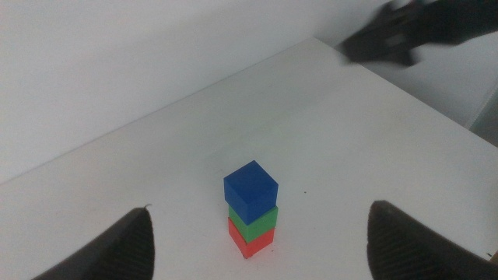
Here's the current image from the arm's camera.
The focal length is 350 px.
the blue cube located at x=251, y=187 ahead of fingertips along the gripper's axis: 282 millimeters
